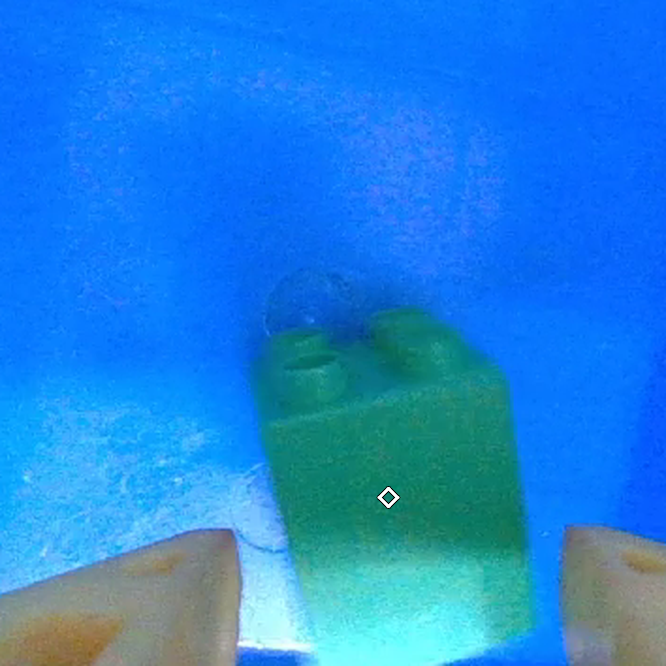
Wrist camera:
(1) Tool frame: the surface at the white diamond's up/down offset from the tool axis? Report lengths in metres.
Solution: up 0.008 m
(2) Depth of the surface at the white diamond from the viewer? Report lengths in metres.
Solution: 0.092 m
